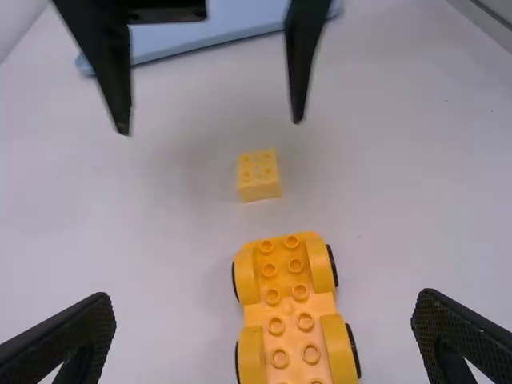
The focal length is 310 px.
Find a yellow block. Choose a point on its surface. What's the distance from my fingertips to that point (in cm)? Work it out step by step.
Where the fingertips would meet: at (264, 308), depth ~ 9.5 cm
Yellow block: at (305, 342), depth ~ 16.0 cm
Forward = object depth - fingertip depth = 16.0 - 9.5 = 6.5 cm
Right of the fingertips ~ 2.1 cm
Down from the fingertips ~ 4.1 cm
Distance = sqrt(forward**2 + right**2 + down**2) = sqrt(6.5**2 + 2.1**2 + 4.1**2) = 8.0 cm
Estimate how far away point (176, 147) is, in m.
0.306
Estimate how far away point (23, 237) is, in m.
0.272
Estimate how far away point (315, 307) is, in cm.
17.0
